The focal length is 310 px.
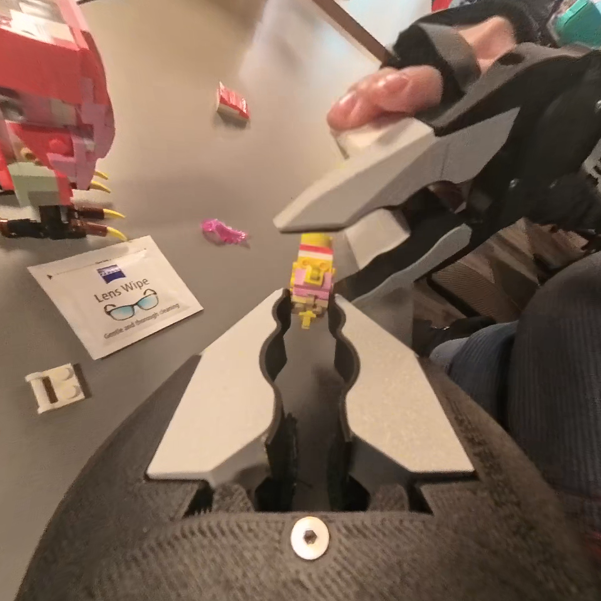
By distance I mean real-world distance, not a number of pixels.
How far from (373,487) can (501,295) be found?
512mm

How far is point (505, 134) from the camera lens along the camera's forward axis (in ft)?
0.421

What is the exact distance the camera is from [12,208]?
0.505 feet

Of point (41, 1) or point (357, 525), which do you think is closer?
point (357, 525)

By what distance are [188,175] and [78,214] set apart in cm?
7.7

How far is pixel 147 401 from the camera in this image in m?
0.079

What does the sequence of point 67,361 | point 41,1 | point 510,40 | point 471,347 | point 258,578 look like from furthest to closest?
point 471,347, point 510,40, point 67,361, point 41,1, point 258,578

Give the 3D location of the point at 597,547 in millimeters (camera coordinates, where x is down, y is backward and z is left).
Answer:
(113, -125, -135)

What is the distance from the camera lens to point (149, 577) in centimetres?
4.3

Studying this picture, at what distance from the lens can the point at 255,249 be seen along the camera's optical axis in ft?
0.689

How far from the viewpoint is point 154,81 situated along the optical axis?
238mm

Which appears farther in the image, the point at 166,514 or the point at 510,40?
the point at 510,40

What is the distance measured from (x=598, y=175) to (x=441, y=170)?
9.7cm

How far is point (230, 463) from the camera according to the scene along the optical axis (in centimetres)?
6.3

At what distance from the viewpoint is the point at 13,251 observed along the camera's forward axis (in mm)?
145

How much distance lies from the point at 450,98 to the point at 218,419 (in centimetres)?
14.2

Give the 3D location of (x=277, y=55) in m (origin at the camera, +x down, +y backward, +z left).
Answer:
(-0.246, -0.345, 0.022)
